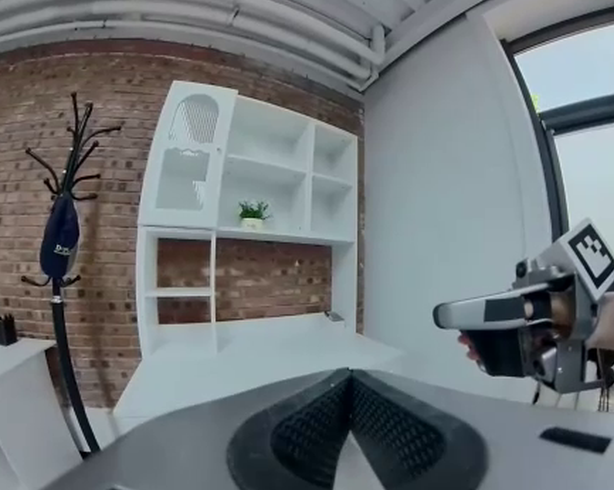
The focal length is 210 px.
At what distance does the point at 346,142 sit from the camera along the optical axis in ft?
4.106

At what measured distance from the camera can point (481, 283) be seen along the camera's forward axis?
0.764 metres

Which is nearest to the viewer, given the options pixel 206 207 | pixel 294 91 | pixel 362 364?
pixel 362 364

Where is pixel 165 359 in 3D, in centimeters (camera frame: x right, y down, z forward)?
(-56.4, 42.1, 71.3)

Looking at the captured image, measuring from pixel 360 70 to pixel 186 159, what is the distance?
1.338 meters

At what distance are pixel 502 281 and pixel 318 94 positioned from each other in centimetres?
174.1

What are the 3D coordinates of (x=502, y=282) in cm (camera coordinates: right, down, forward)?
(83.1, 15.0, 67.7)

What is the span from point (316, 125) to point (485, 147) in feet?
2.881

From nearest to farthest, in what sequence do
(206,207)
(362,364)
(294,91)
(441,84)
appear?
(362,364) < (206,207) < (441,84) < (294,91)

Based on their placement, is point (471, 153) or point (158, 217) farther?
point (471, 153)

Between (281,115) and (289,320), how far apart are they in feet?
3.657

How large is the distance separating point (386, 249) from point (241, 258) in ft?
2.933

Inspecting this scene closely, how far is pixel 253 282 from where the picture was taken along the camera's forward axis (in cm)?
120.3

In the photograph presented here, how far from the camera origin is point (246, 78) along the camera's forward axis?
1.279 meters

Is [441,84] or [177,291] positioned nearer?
[177,291]

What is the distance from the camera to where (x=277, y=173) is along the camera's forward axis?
3.531 ft

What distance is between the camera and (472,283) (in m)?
0.804

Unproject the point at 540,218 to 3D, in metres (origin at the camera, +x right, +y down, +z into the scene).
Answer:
(0.912, -0.131, 0.549)

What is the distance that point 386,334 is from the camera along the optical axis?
4.155ft

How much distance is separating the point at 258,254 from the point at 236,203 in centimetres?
30.6

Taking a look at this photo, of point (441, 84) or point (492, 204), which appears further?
point (441, 84)

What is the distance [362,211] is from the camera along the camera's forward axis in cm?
156.8

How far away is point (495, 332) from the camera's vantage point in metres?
0.151
